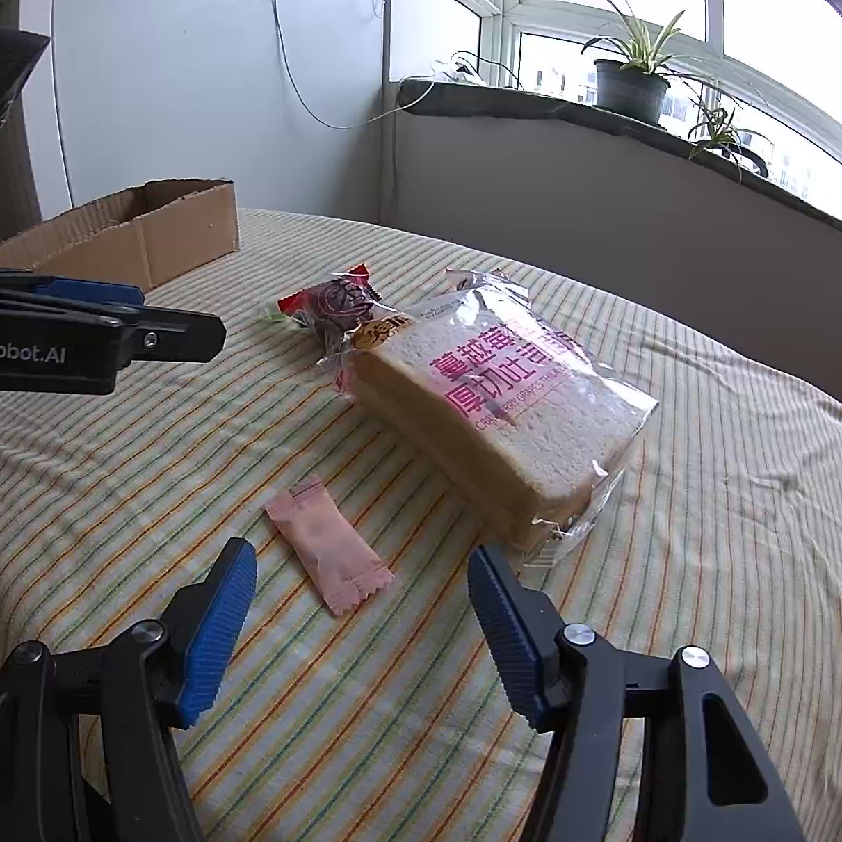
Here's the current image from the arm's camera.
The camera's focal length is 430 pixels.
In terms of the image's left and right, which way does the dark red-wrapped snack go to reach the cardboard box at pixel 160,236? left
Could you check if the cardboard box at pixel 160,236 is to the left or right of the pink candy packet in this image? left
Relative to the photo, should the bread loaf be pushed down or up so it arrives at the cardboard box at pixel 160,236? up
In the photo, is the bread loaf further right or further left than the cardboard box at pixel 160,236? right
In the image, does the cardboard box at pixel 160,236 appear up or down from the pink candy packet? up
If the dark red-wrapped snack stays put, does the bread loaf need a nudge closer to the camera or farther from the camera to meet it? farther
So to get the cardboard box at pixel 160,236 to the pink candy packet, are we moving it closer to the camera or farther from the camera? closer
